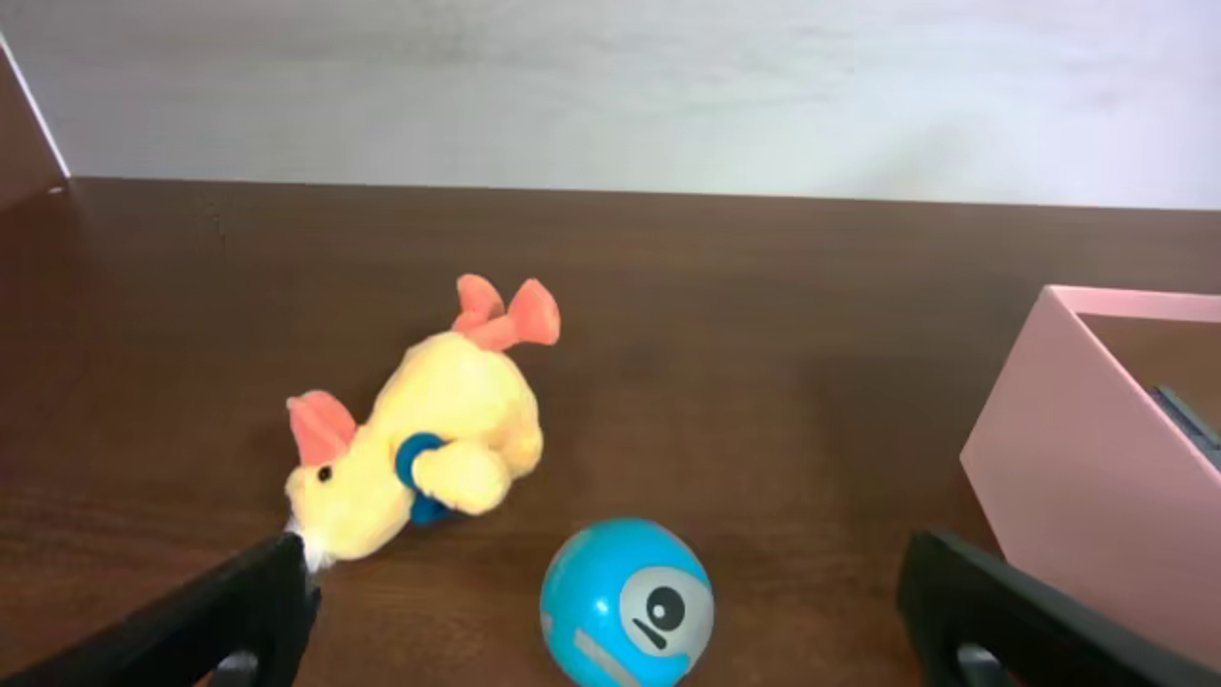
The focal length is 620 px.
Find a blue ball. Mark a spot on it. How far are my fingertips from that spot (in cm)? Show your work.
Where the fingertips would meet: pixel (606, 564), depth ≈ 9.5 cm
Blue ball: pixel (624, 611), depth ≈ 18.6 cm
Forward = object depth − fingertip depth = 18.6 − 9.5 = 9.1 cm
Right of the fingertips ≈ 0.5 cm
Down from the fingertips ≈ 4.7 cm
Straight-line distance = √(forward² + right² + down²) = √(9.1² + 0.5² + 4.7²) = 10.3 cm
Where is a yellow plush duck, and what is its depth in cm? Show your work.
Pixel: (430, 460)
Edges: (290, 526), (557, 335)
Size in the image = √((557 − 290)² + (526 − 335)²) = 328 px
Actual size ≈ 13.3 cm
Depth = focal length × actual size ÷ size in the image = 620 × 13.3 ÷ 328 = 25.1 cm
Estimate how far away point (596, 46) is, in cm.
53.0
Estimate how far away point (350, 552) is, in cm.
24.4
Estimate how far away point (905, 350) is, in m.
0.393
